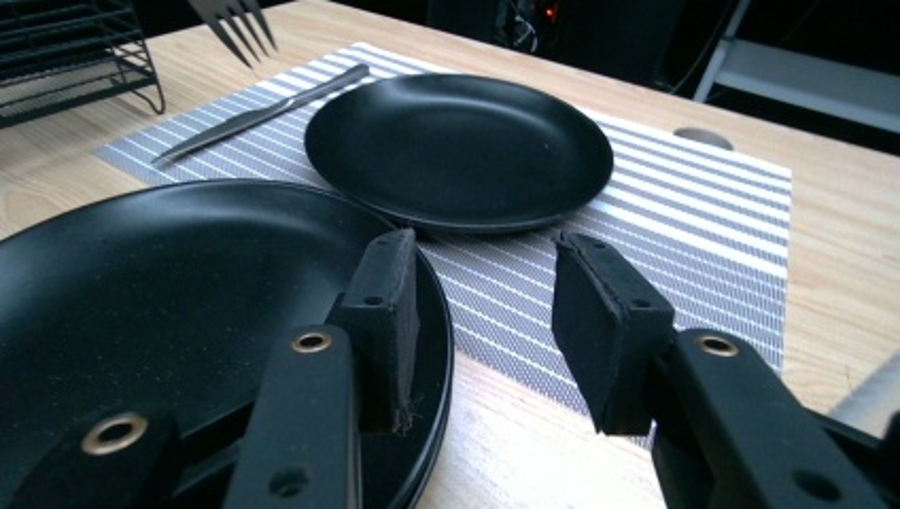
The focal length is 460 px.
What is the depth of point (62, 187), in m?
0.297
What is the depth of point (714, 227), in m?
0.307
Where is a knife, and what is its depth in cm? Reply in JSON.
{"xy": [251, 117], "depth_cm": 36.8}
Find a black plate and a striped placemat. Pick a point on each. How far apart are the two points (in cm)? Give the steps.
Black plate: at (463, 153), depth ≈ 34.1 cm
Striped placemat: at (688, 211), depth ≈ 31.8 cm
Gap in the image plane ≈ 16.1 cm
Depth gap = 34.1 − 31.8 = 2.3 cm
Distance = √(gap in the image plane² + depth gap²) = √(16.1² + 2.3²) = 16.3 cm
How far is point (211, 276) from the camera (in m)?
0.220
